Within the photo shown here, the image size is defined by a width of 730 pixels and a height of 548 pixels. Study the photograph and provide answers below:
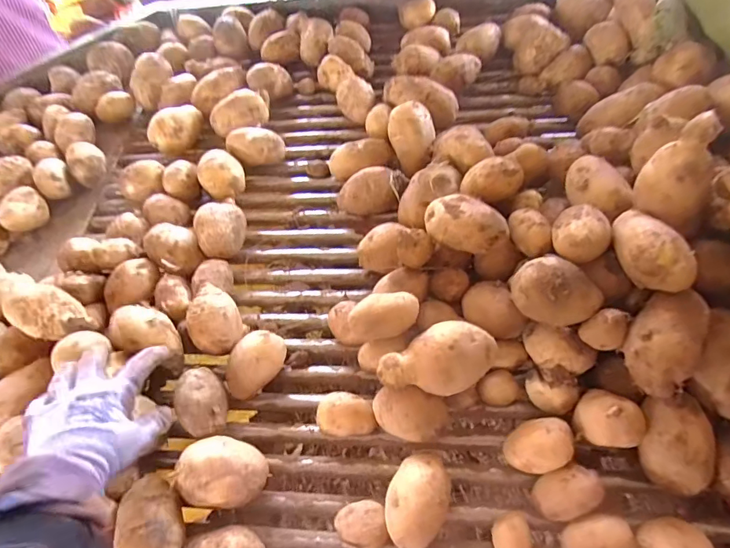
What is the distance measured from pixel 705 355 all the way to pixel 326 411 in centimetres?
32.4

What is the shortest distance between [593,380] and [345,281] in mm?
280

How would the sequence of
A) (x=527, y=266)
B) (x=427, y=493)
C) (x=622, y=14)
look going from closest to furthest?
(x=427, y=493) → (x=527, y=266) → (x=622, y=14)

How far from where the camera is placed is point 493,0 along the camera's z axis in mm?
775

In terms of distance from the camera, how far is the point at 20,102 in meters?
0.740

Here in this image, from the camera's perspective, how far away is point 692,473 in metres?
0.344

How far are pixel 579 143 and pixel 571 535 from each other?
0.390 m

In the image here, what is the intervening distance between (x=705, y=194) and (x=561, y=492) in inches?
10.78

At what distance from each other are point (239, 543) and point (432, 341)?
0.229m

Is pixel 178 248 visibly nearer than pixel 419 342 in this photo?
No

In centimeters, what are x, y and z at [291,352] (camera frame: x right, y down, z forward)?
(-7.9, 8.4, 47.2)

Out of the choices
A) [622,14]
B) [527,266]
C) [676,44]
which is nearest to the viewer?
[527,266]

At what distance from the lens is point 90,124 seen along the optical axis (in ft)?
2.251

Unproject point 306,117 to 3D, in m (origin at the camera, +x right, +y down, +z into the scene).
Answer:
(-0.093, -0.247, 0.694)

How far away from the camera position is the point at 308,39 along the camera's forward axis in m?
0.696

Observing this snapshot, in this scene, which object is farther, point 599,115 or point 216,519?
point 599,115

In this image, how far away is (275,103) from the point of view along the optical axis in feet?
2.272

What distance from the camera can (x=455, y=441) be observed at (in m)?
0.416

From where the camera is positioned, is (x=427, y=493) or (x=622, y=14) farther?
(x=622, y=14)

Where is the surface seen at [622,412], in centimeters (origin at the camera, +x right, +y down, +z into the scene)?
(20.6, 11.1, 34.9)

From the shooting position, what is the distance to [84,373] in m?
0.378

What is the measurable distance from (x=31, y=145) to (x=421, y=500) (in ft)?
2.362

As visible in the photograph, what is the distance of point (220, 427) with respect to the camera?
41.8 cm
